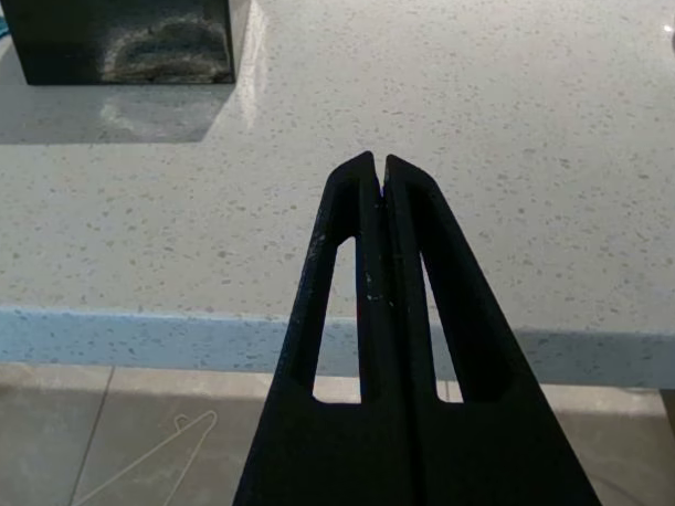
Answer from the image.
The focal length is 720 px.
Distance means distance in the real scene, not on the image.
Operator: How far is point 584,281 located from point 139,399?
Robot: 113.5 centimetres.
Operator: Distance of point 584,281 from the lens?
Robot: 33.3 centimetres.
Operator: Who's closer to the camera, point 139,399 or point 630,108?
Robot: Point 630,108.
Operator: I need the depth offset of point 435,63 relative to point 201,284, please.
Robot: 13.4 centimetres.
Operator: Tell me the distance from the camera to point 673,377.
Robot: 32.8 centimetres.
Operator: More than 100 centimetres between the camera and point 118,125?
Robot: No.
